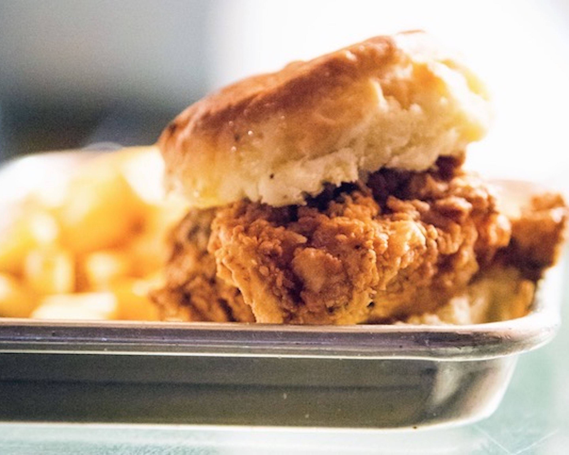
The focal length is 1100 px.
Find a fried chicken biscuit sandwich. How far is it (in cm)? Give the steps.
Position in the image: (343, 194)
Edge pixels: (187, 214), (560, 196)
Apparent span = sqrt((560 - 187)^2 + (214 - 196)^2) = 373 px
Physical span ≈ 11.3 cm
Distance = focal length * physical span / apparent span = 1100 * 11.3 / 373 = 33.3 cm
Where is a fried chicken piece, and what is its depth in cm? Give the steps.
Position in the image: (361, 247)
Edge pixels: (217, 270), (509, 225)
Apparent span = sqrt((509 - 217)^2 + (270 - 225)^2) = 295 px
Physical span ≈ 8.8 cm
Distance = focal length * physical span / apparent span = 1100 * 8.8 / 295 = 32.8 cm
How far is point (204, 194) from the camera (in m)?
0.35
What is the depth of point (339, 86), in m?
0.32
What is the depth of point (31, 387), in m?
0.32
